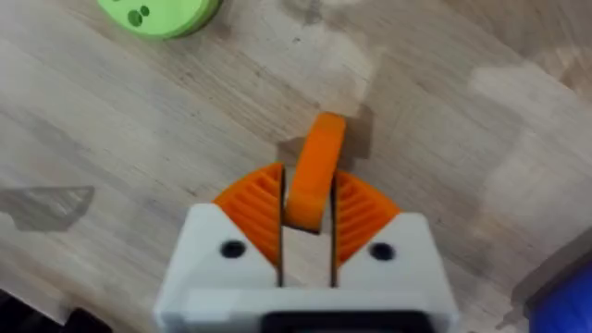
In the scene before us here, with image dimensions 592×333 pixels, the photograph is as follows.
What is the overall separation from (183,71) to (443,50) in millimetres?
181

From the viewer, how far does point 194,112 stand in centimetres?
25.8

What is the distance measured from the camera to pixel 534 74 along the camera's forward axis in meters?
0.211

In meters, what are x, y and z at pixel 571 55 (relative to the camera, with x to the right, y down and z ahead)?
(0.165, -0.065, 0.205)

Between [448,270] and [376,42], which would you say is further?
[448,270]

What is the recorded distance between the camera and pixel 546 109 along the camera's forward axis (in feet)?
0.708

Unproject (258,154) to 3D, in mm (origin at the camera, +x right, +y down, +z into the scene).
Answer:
(-32, -6, 259)

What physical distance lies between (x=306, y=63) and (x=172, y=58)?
100mm

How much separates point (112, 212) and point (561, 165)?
35.0cm

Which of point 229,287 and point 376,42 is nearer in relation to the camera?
point 229,287

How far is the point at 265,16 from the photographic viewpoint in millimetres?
228

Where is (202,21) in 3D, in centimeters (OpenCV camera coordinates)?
(-6.5, -9.3, 22.4)

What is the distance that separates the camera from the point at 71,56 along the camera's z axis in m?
0.262

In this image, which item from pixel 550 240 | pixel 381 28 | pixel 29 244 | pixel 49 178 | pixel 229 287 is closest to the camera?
pixel 229 287

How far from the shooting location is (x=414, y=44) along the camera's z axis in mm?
218

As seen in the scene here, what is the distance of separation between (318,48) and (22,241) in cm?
33.9

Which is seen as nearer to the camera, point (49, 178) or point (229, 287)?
point (229, 287)

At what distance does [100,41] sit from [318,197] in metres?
0.209

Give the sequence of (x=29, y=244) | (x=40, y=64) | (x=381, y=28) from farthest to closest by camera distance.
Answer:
(x=29, y=244)
(x=40, y=64)
(x=381, y=28)

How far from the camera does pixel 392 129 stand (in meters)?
0.236

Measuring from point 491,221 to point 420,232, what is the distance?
12.8 centimetres

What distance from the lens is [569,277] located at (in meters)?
0.242

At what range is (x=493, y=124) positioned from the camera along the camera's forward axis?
22.4cm
